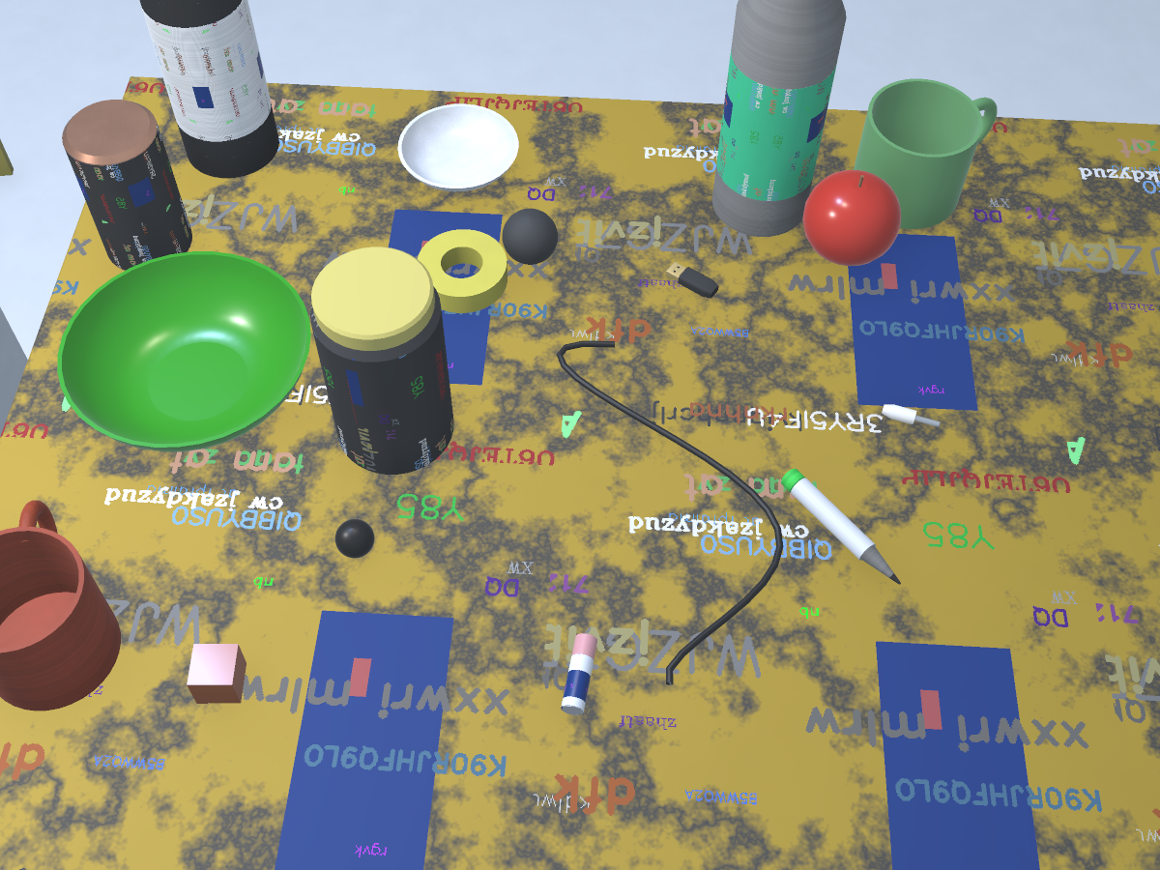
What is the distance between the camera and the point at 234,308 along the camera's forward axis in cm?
101.3

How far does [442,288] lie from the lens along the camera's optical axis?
1.020m

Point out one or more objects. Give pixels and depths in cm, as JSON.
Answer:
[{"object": "can", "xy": [127, 182], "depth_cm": 96.9}, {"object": "ball", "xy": [355, 538], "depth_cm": 89.1}]

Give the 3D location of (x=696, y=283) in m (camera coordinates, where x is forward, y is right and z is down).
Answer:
(1.039, 0.089, -0.115)

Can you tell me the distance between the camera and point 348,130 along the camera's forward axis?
114.3 cm

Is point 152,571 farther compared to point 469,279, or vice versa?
point 469,279

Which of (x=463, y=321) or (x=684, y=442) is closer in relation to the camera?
(x=684, y=442)

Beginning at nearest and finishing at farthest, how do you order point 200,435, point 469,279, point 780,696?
point 780,696 → point 200,435 → point 469,279

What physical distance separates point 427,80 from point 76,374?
54.52 inches

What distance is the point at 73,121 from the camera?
0.970 meters

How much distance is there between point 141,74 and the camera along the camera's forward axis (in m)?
2.228

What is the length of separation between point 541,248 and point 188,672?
0.406m

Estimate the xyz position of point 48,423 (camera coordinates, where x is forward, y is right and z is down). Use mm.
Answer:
(970, -377, -8)

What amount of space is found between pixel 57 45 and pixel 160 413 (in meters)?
1.548

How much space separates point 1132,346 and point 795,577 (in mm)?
334

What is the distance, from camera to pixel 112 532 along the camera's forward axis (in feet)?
3.018

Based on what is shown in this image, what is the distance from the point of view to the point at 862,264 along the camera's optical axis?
1045 mm

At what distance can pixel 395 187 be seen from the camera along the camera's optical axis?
1.106 metres
